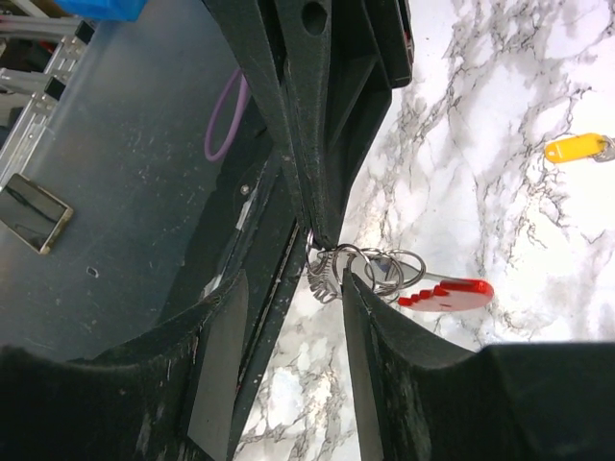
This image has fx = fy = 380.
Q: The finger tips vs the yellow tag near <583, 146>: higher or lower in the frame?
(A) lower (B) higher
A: A
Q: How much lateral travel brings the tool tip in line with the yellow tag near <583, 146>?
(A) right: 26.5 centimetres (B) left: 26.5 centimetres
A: A
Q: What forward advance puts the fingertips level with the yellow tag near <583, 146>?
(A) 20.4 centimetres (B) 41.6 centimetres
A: A
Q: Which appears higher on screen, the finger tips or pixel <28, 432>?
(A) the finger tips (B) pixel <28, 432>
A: A
